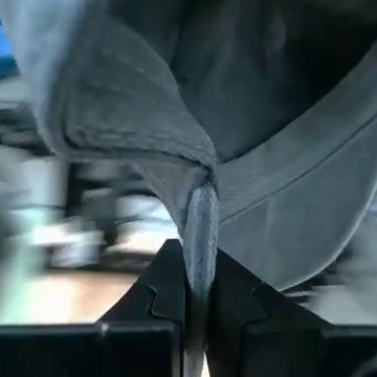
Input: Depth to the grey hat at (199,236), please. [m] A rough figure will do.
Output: 0.08m
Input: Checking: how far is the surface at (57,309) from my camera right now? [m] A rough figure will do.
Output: 0.62m
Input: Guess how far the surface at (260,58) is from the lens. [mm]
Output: 153mm
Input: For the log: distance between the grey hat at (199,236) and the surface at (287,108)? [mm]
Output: 103mm
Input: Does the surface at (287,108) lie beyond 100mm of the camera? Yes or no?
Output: Yes
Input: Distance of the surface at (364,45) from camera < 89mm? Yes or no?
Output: No
